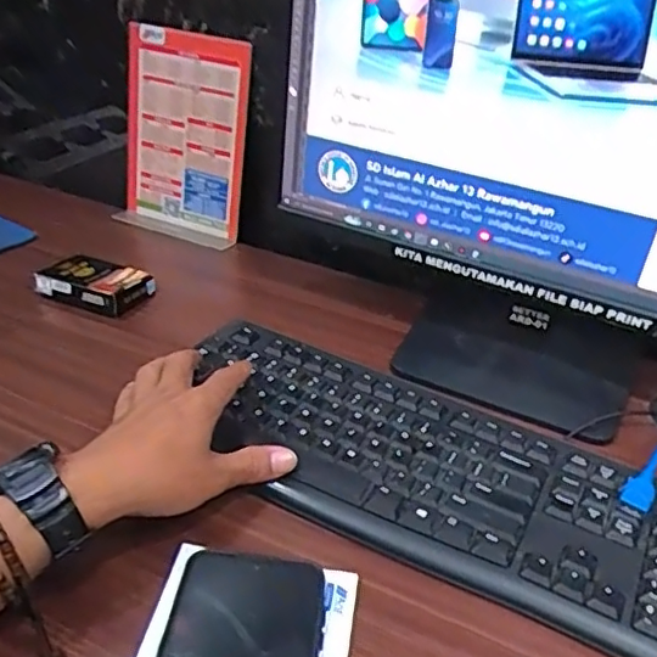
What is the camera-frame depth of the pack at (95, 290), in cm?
66.0
